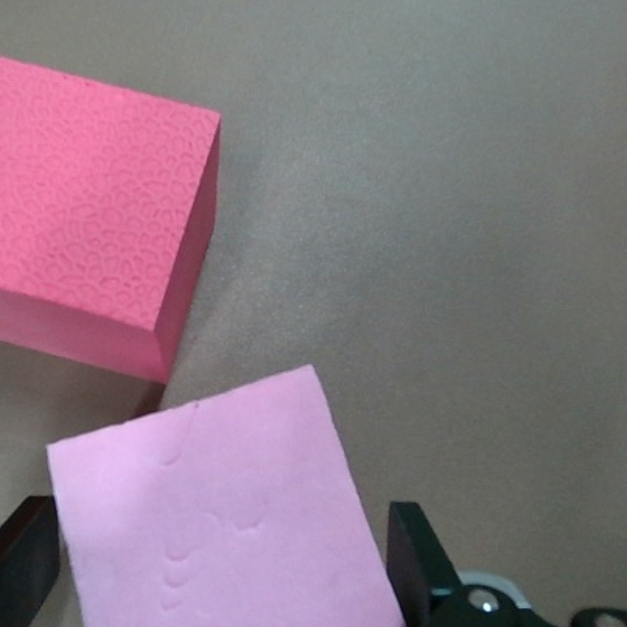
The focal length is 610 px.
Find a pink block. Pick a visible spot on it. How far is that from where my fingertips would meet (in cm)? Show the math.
Where the fingertips would meet: at (223, 535), depth ≈ 16.4 cm
Pink block: at (64, 221), depth ≈ 14.2 cm
Ahead = object depth - fingertip depth = 14.2 - 16.4 = -2.2 cm
Right of the fingertips ≈ -3.6 cm
Down from the fingertips ≈ -8.2 cm
Distance = sqrt(ahead^2 + right^2 + down^2) = sqrt((-2.2)^2 + (-3.6)^2 + (-8.2)^2) = 9.2 cm
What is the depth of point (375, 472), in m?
0.187
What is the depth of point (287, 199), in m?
0.215
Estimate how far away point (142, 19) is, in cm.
23.6
